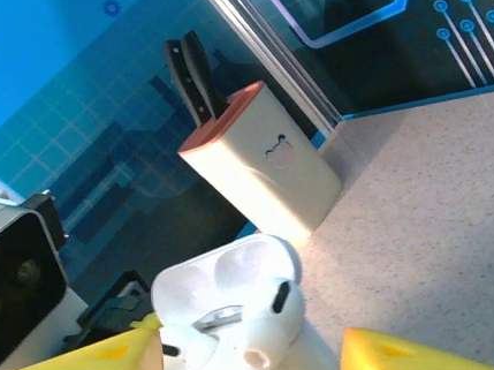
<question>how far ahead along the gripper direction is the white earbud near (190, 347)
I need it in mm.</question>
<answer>29 mm.</answer>
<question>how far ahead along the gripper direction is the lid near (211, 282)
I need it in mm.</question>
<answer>46 mm.</answer>
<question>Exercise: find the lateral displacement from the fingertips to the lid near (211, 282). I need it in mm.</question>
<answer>Left: 12 mm.</answer>
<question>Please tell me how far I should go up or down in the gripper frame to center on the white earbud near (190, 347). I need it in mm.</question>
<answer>Down: 29 mm.</answer>
